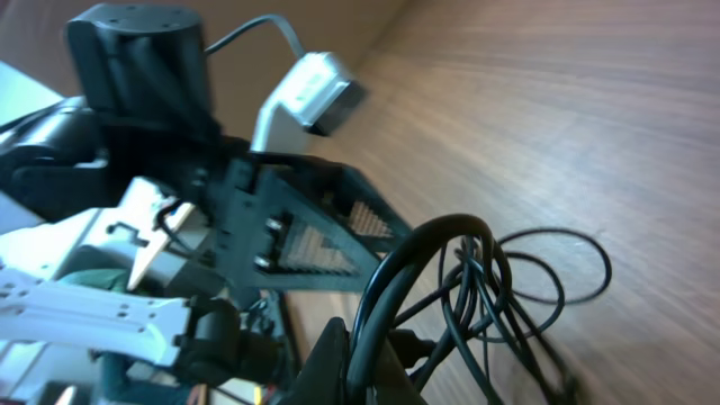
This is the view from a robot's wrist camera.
(1) What is the distance between the camera and the spot at pixel <199, 362>?
(1) 39 cm
(2) 109 cm
(3) 181 cm
(4) 66 cm
Solution: (1)
(2) Can you tell how far the spot at pixel <710, 210> is from the camera?
(1) 26 cm
(2) 6 cm
(3) 53 cm
(4) 13 cm
Solution: (1)
(3) Guess how far the spot at pixel <692, 149> is from the lens.
(1) 29 cm
(2) 10 cm
(3) 17 cm
Solution: (1)
